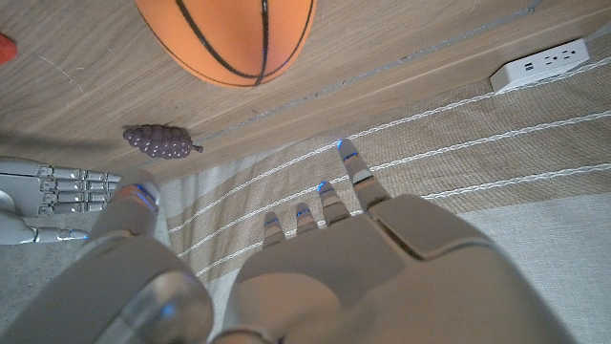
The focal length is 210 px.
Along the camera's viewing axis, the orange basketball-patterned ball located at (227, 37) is 12.1 centimeters out.
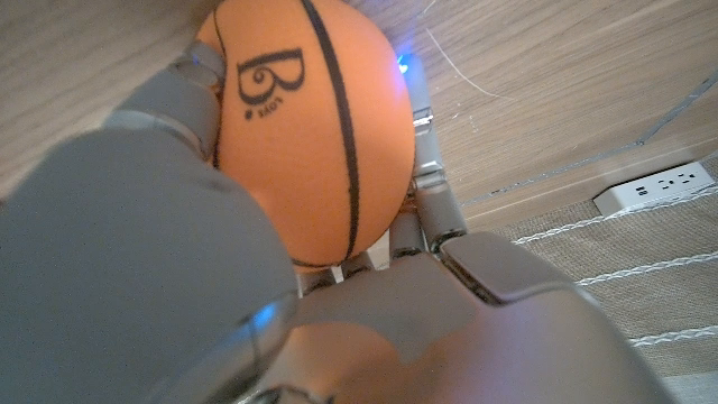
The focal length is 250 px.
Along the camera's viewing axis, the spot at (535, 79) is 15.2 centimeters out.
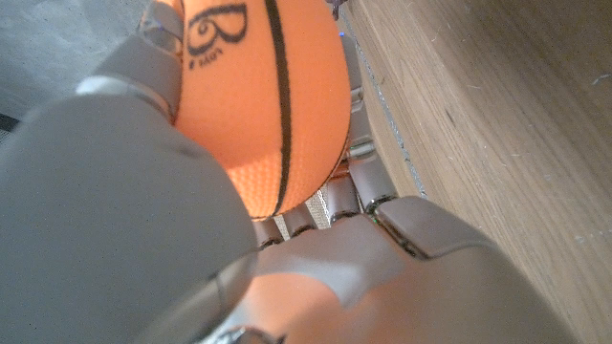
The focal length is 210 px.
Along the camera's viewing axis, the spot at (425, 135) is 30.1 centimeters out.
